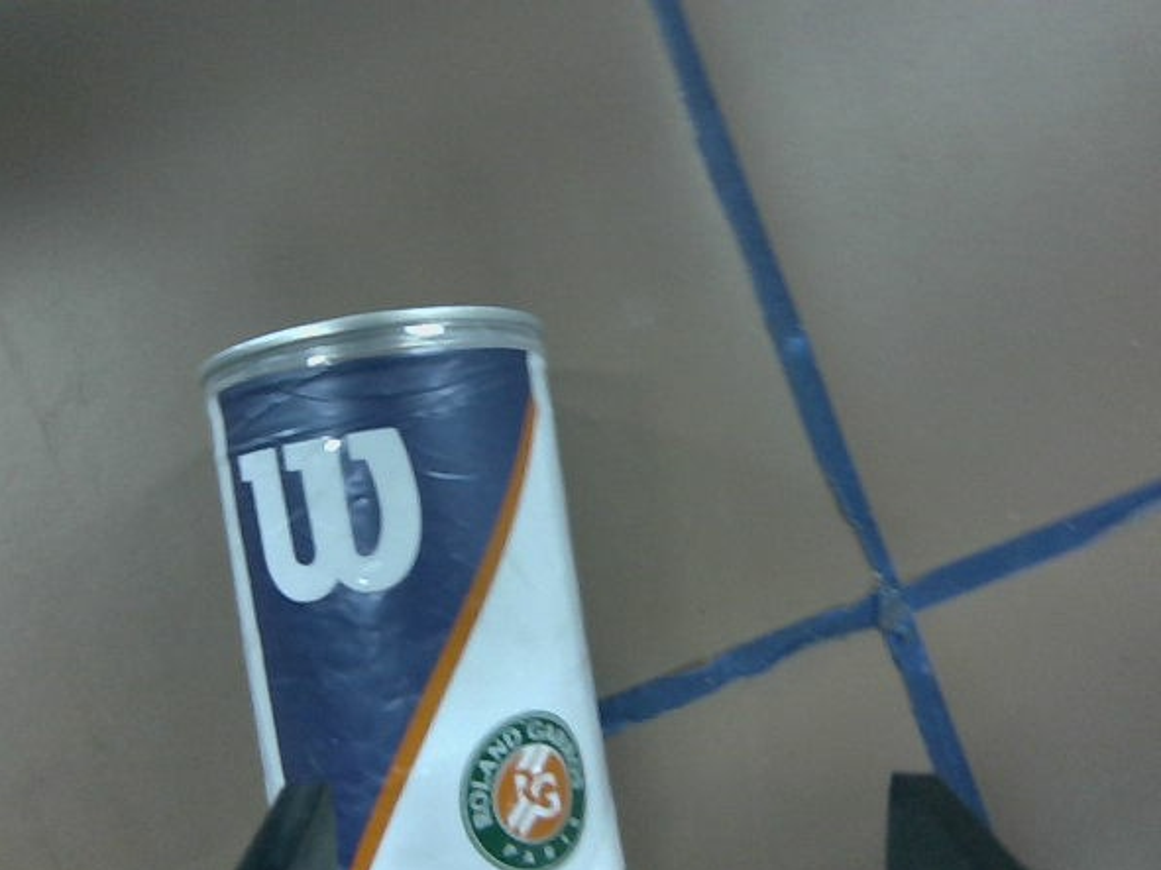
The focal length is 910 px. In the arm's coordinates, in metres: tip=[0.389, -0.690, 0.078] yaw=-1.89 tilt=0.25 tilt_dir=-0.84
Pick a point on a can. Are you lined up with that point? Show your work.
Can: pixel (403, 649)
Spot straight below the gripper: (581, 772)
Error right in the image ≈ -0.035 m
Error up in the image ≈ 0.026 m
Image right, in the arm's axes = (cos(yaw), sin(yaw)) = (cos(-1.89), sin(-1.89)) = (-0.314, -0.949)
Image up, in the arm's axes = (-sin(yaw), cos(yaw)) = (0.949, -0.314)
Move = error right × image right + error up × image up = -0.035 × (-0.314, -0.949) + 0.026 × (0.949, -0.314) = (0.036, 0.025) m
Target = tip + move = (0.389, -0.690) + (0.036, 0.025) = (0.425, -0.665) m
Length of the move = √(0.036² + 0.025²) = 0.044 m
Lined up (within 0.02 m)? 0.044 ≥ 0.02, so no
